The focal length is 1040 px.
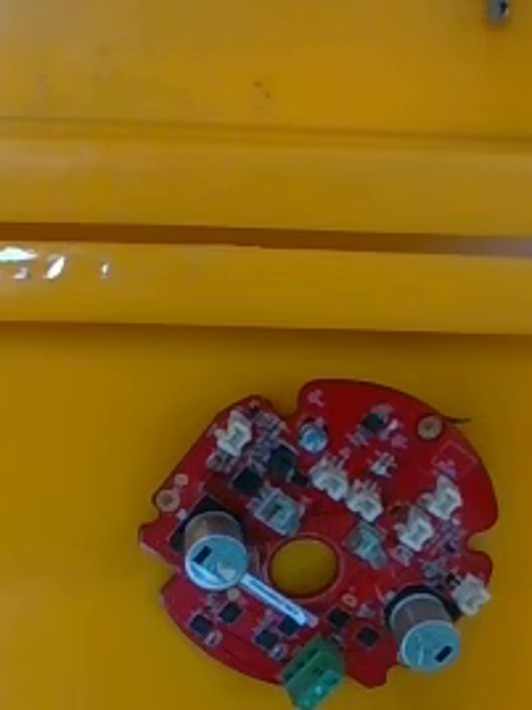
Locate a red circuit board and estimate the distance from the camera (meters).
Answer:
(316, 544), 0.282 meters

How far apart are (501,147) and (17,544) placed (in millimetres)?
158

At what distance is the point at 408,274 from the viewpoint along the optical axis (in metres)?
0.210

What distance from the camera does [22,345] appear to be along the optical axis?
10.24 inches

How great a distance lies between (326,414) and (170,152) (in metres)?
0.089

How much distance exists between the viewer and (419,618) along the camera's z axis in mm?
274

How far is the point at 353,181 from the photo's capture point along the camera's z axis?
0.206 m

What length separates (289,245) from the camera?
0.210 metres

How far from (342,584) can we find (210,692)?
0.051 meters

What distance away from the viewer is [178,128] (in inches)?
10.23

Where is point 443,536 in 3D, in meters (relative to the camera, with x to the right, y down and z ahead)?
(0.047, 0.048, 0.279)

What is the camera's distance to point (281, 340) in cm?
27.2

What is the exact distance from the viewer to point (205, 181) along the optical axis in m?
0.202

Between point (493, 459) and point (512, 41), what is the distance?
0.345 ft

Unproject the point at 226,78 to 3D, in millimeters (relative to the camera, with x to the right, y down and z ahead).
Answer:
(-10, -65, 260)
